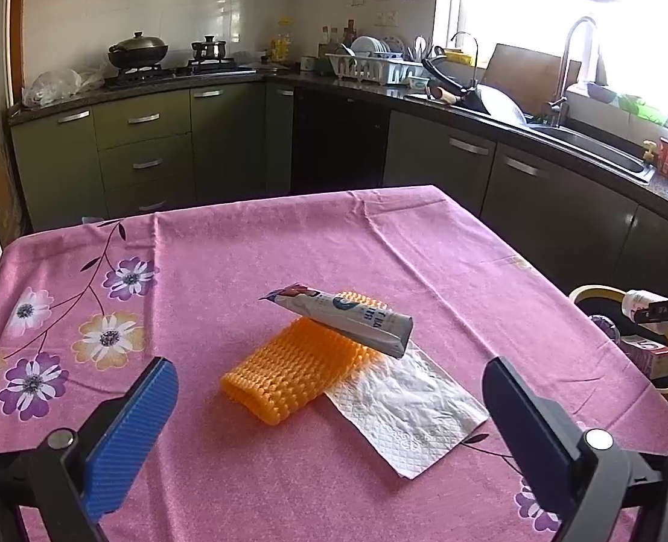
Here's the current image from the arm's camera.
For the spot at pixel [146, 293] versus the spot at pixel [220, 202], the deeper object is the spot at pixel [220, 202].
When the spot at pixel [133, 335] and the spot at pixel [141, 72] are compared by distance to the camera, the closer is the spot at pixel [133, 335].
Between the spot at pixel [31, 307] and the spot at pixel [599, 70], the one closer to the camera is the spot at pixel [31, 307].
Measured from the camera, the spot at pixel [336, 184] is 150 centimeters away.
